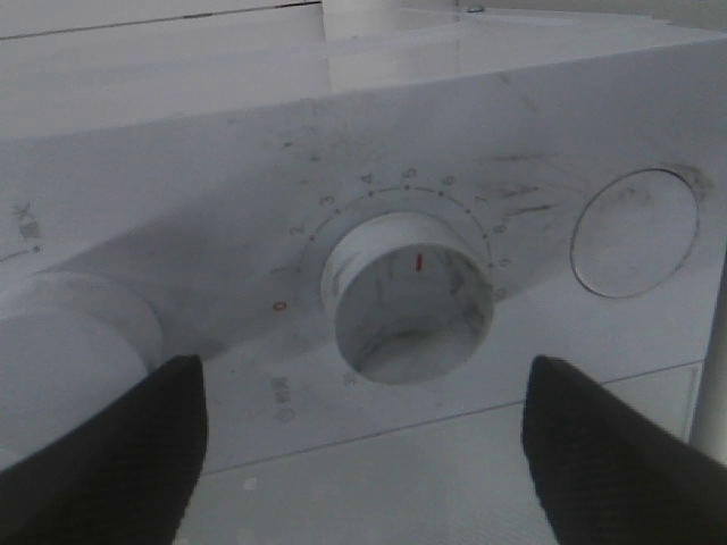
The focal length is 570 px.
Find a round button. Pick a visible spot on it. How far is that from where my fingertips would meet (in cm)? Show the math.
Where the fingertips would meet: pixel (364, 397), depth ≈ 12.0 cm
Round button: pixel (635, 233), depth ≈ 14.6 cm
Ahead = object depth - fingertip depth = 14.6 - 12.0 = 2.6 cm
Right of the fingertips ≈ 6.9 cm
Down from the fingertips ≈ -3.6 cm
Distance = √(ahead² + right² + down²) = √(2.6² + 6.9² + (-3.6)²) = 8.2 cm
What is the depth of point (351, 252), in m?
0.12
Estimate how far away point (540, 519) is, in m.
0.19
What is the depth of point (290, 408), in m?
0.15
